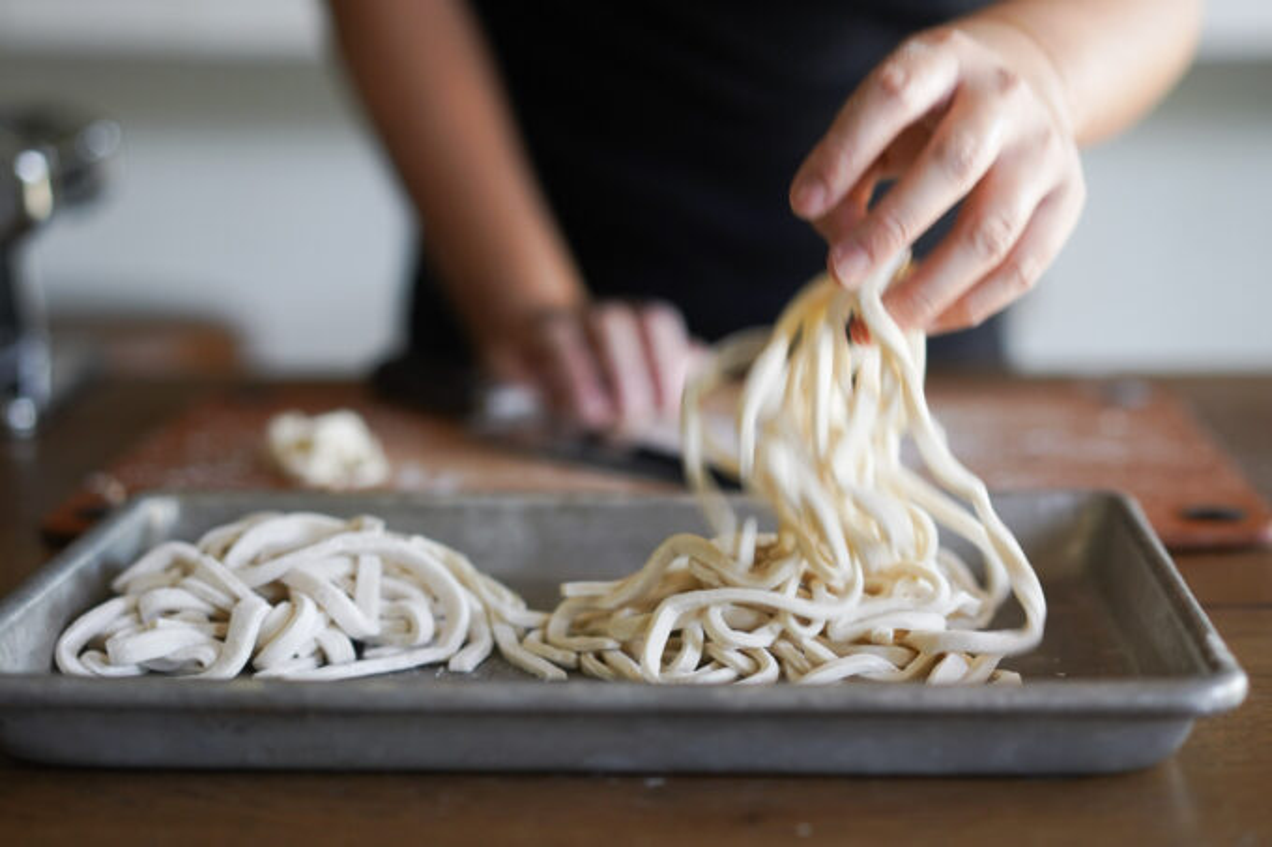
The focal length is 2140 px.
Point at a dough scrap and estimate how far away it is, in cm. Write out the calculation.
Pixel: (326, 449)
Opposite edges: (266, 434), (388, 466)
Size in pixels = √((388 − 266)² + (466 − 434)²) = 126 px
Physical size ≈ 4.6 cm
Depth = focal length × physical size ÷ size in pixels = 2140 × 4.6 ÷ 126 = 78.1 cm
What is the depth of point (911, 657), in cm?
56.0
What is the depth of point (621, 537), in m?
0.648
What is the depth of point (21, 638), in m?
0.558
